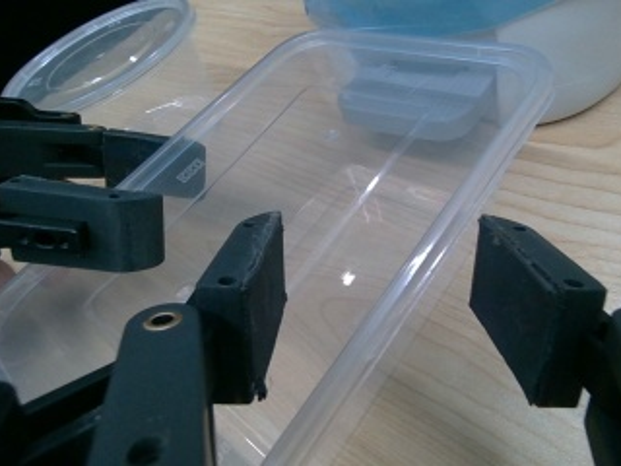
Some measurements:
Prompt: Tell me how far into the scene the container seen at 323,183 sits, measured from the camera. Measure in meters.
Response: That's 0.216m.

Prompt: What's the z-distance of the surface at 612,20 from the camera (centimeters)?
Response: I'd say 15.0cm.

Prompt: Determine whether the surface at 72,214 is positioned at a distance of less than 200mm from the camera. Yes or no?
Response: yes

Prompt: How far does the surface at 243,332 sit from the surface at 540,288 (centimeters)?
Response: Estimated: 5.4cm.

